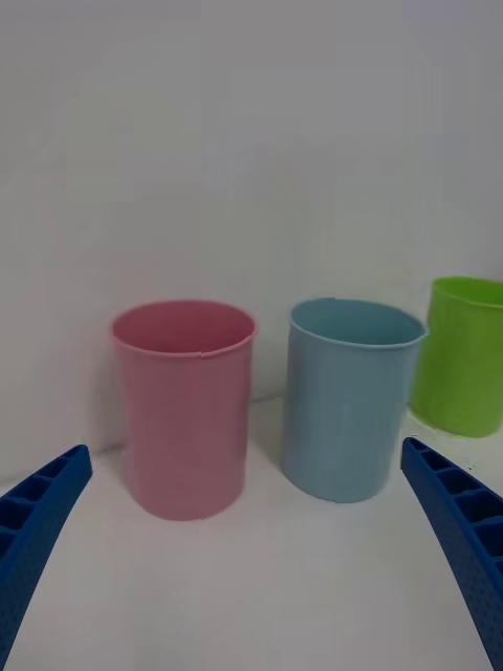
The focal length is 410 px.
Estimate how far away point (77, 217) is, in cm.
46.4
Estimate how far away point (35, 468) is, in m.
0.541
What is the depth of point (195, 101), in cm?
48.4
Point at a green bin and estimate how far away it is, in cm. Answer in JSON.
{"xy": [460, 375], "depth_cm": 63.0}
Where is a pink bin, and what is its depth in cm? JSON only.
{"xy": [186, 385], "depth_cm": 40.9}
